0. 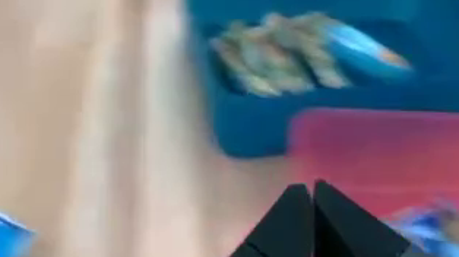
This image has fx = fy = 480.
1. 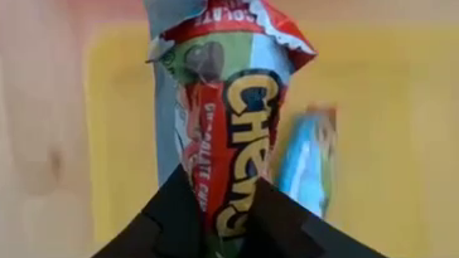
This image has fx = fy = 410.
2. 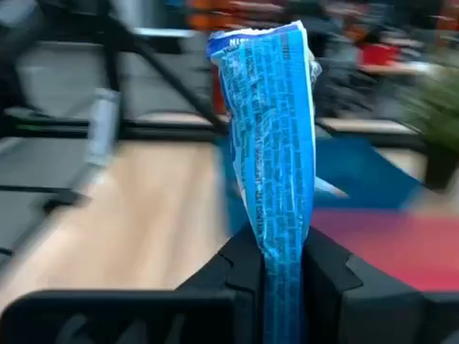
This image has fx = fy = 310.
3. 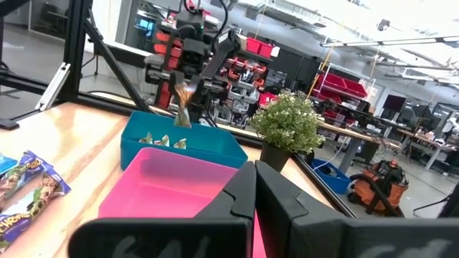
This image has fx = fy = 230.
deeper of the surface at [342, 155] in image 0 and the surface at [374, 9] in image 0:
the surface at [374, 9] in image 0
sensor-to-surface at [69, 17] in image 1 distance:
25 cm
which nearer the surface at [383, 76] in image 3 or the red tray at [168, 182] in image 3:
the red tray at [168, 182] in image 3
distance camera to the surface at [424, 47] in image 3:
420 cm
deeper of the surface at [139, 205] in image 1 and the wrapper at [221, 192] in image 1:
the surface at [139, 205] in image 1
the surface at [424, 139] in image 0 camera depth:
31 cm
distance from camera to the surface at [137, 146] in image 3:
41 cm
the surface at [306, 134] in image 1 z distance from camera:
27 cm
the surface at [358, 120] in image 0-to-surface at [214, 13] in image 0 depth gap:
15 cm
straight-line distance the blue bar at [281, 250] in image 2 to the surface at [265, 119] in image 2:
3 cm
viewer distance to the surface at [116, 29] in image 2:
57 cm
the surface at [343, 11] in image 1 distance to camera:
32 cm
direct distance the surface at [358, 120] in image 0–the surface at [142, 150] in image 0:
15 cm
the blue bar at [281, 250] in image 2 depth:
8 cm
